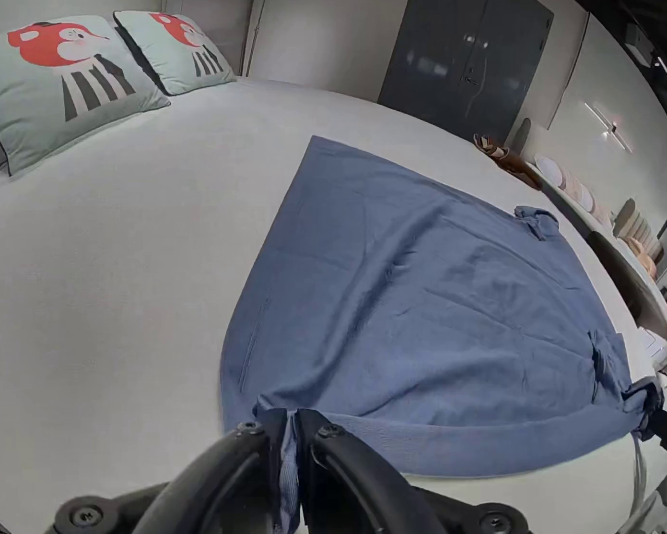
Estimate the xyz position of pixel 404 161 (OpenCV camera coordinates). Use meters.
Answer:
(0.140, -0.205, 0.500)

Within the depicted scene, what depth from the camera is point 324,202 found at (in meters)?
0.298

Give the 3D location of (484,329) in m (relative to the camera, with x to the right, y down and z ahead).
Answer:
(0.137, 0.051, 0.218)

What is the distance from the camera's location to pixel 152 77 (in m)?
0.579

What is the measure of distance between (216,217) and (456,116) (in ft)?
10.118

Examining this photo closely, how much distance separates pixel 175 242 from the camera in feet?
0.654

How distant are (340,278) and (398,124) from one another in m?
0.830

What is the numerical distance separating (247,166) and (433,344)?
0.289 metres

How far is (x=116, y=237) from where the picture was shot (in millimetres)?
185

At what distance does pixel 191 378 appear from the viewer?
13.1 centimetres

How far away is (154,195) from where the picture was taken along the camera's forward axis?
0.237 m

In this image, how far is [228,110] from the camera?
526 millimetres

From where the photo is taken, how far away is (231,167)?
0.311m

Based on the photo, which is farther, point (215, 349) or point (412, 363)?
point (412, 363)

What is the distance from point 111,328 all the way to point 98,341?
0.51 inches

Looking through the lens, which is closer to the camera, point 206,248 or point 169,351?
point 169,351

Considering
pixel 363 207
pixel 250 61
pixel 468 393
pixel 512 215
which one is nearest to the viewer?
pixel 468 393

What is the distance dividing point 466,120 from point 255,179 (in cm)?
305.6

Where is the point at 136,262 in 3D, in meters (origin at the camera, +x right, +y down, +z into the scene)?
(-0.150, -0.007, 0.173)

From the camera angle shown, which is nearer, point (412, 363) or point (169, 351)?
point (169, 351)

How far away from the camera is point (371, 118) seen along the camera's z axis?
0.769m

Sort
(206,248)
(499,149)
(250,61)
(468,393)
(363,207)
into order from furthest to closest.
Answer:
(250,61) → (499,149) → (363,207) → (206,248) → (468,393)

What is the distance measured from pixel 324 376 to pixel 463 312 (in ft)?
0.472
